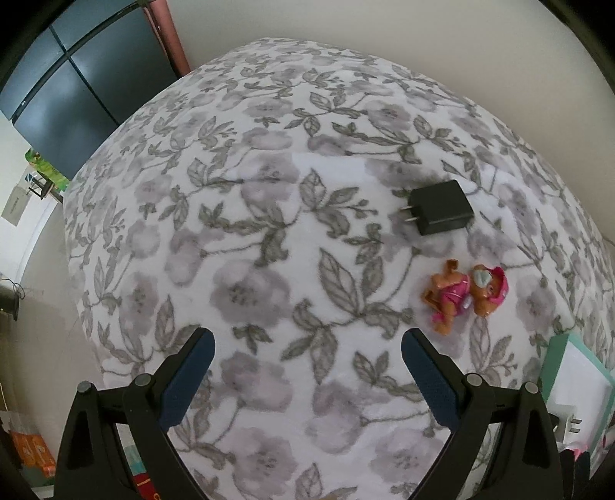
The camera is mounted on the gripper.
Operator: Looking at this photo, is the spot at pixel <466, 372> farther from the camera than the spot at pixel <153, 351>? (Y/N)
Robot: N
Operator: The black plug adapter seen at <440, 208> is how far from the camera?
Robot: 17.8 centimetres
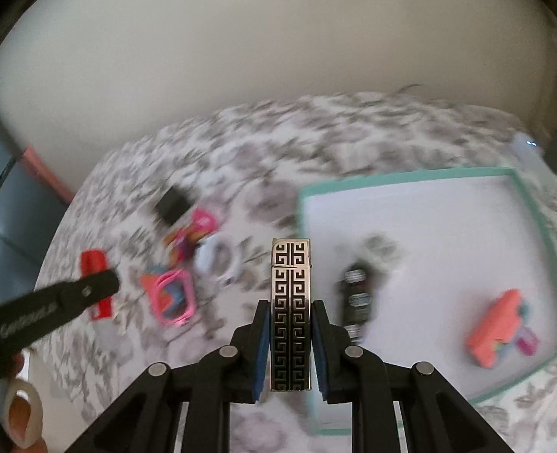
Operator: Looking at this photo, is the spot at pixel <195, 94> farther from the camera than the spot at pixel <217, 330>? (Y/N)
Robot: Y
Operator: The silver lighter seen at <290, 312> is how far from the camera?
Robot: 10.7 centimetres
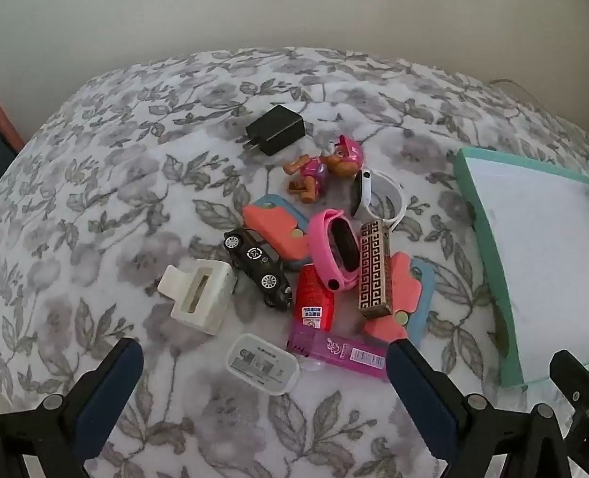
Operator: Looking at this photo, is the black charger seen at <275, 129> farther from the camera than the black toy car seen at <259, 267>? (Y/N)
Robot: Y
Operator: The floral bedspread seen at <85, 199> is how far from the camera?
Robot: 29.6 centimetres
